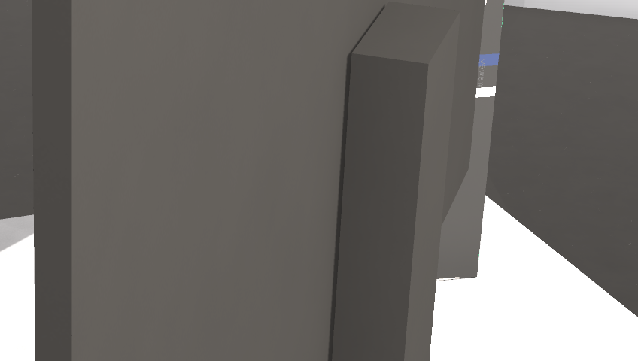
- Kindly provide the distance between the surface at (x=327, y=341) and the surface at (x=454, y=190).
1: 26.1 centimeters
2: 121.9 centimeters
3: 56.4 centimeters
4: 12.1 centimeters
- 1: 26.1 centimeters
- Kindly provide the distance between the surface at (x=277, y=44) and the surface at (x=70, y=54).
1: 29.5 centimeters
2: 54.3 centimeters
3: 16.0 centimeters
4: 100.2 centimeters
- 3: 16.0 centimeters
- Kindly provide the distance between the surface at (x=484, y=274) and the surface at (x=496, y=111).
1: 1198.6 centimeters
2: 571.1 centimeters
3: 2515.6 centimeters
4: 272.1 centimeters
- 4: 272.1 centimeters
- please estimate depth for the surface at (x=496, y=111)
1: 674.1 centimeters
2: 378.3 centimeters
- 2: 378.3 centimeters
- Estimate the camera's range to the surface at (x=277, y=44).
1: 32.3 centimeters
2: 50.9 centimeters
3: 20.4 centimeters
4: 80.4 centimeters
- 2: 50.9 centimeters
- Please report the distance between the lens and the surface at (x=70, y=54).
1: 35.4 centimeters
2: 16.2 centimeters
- 1: 35.4 centimeters
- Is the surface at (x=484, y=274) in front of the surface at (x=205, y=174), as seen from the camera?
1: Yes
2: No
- 2: No
